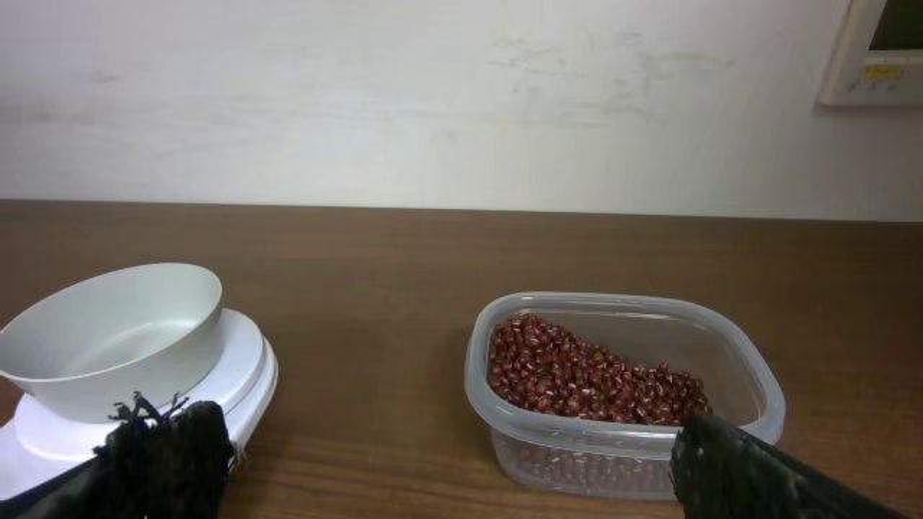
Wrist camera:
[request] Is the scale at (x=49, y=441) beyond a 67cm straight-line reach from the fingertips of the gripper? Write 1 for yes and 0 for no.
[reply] 0
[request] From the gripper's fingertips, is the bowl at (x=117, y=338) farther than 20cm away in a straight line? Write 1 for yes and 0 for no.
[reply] 1
